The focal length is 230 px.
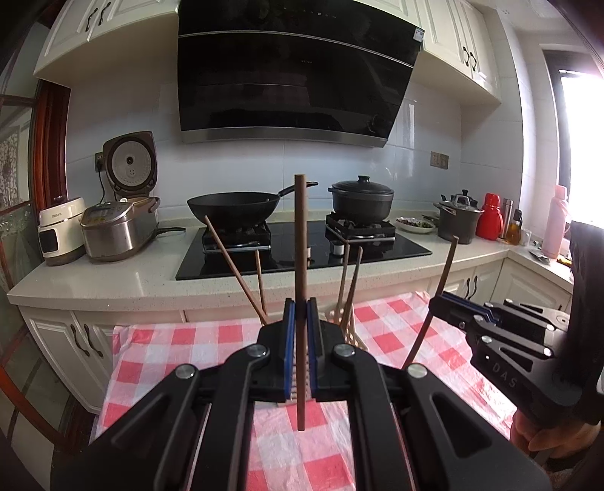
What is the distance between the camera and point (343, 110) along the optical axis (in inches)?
31.98

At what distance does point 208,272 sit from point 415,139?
49.53 inches

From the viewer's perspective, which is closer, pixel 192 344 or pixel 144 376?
pixel 144 376

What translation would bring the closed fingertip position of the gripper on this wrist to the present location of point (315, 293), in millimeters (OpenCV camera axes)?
(34, 70, 409)

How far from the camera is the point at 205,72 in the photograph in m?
0.576

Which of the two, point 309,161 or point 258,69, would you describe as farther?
point 309,161

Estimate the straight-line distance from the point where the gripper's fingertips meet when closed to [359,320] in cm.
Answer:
45.9

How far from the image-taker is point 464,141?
3.823 ft

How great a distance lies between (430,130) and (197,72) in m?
1.260

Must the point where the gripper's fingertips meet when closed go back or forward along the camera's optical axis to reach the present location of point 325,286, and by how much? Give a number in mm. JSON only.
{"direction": "forward", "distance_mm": 410}

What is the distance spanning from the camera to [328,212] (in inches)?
43.48

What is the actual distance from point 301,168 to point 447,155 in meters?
0.994

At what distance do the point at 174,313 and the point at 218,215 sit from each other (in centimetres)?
29.2

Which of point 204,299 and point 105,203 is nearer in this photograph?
point 204,299

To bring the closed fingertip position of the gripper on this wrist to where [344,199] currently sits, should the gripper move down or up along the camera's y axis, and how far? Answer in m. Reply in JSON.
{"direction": "up", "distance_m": 0.201}

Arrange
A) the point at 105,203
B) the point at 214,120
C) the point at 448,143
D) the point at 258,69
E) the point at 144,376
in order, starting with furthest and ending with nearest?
1. the point at 448,143
2. the point at 214,120
3. the point at 258,69
4. the point at 105,203
5. the point at 144,376

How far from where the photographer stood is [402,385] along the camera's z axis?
61mm

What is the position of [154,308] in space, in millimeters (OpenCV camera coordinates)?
(-337, 138, 447)

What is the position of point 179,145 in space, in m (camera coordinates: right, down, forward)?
(-0.522, -0.443, 0.832)

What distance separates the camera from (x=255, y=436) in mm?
262

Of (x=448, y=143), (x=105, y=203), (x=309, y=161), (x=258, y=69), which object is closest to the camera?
(x=105, y=203)

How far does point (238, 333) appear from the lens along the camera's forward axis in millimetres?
489

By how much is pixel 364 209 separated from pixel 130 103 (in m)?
1.108

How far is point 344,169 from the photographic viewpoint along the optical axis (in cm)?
107.5

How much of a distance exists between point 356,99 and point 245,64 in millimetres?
450

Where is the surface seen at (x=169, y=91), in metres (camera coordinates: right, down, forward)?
(-0.574, -0.681, 0.723)

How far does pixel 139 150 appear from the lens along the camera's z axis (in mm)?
694
